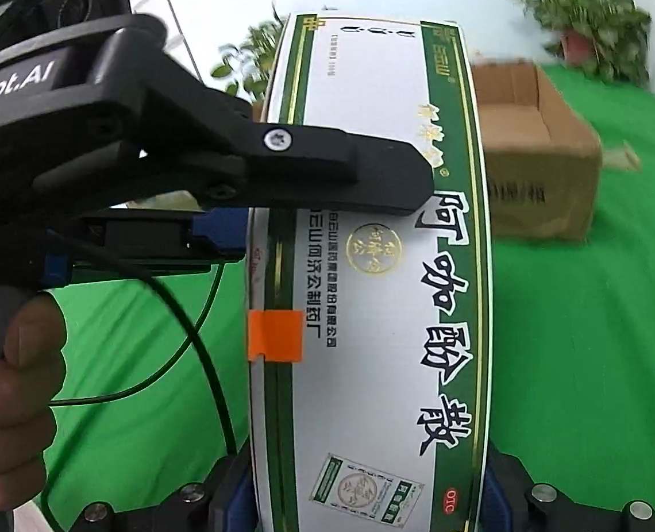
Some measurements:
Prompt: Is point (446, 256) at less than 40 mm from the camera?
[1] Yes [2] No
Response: [2]

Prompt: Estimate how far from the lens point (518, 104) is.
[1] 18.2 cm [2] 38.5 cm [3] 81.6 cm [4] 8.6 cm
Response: [2]

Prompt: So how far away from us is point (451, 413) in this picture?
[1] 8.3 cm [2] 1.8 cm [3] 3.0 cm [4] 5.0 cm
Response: [1]

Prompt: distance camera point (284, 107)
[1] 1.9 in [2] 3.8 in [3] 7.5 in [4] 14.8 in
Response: [2]

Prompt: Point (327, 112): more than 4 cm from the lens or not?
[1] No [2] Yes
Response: [2]

